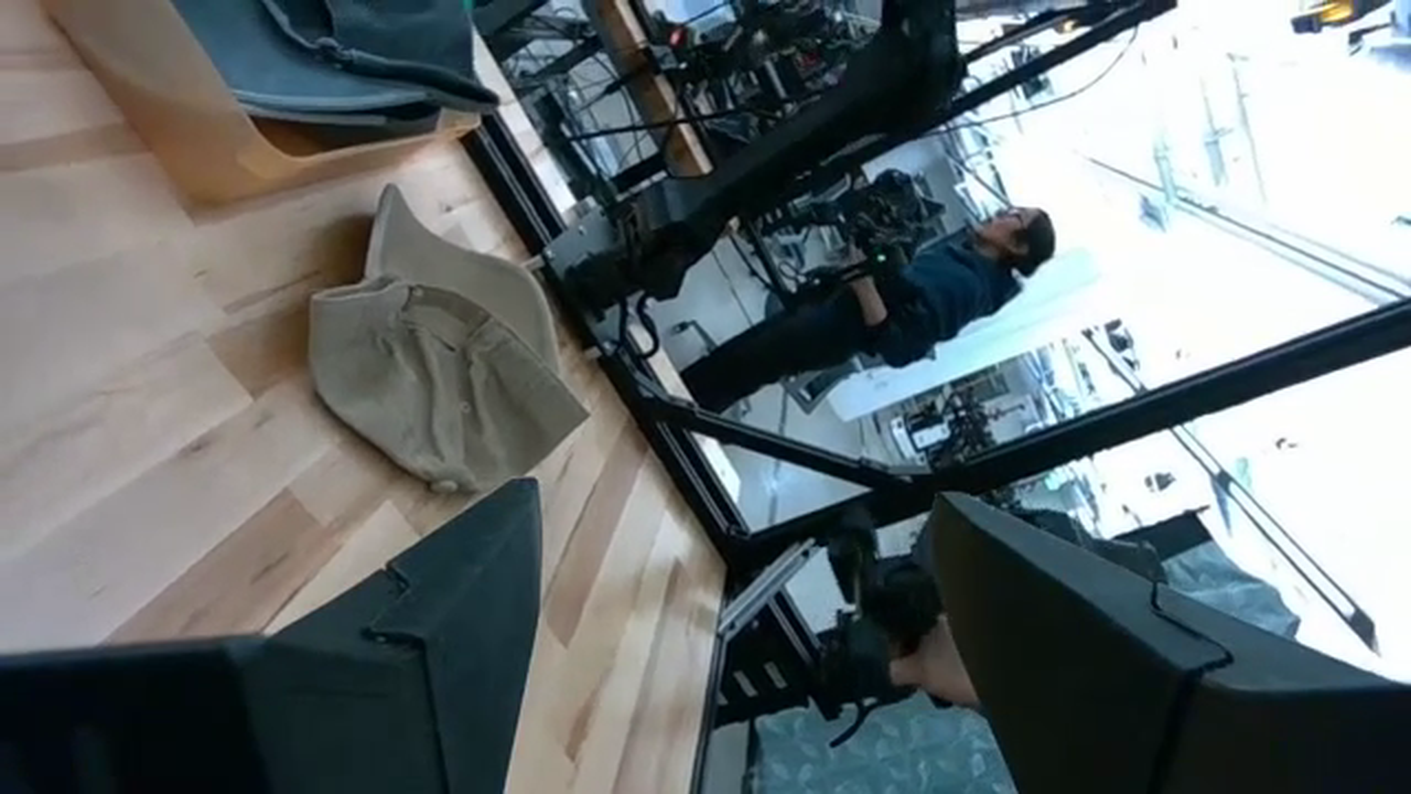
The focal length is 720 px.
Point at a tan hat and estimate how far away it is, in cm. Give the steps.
Location: (433, 345)
Opposite edges: (341, 287), (565, 436)
Size in pixels = √((565 - 341)² + (436 - 287)²) = 269 px
Actual size ≈ 17.4 cm
Depth = focal length · actual size / size in pixels = 720 · 17.4 / 269 = 46.6 cm
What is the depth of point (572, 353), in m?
0.708
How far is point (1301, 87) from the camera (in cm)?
349.0
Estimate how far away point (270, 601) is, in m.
0.336
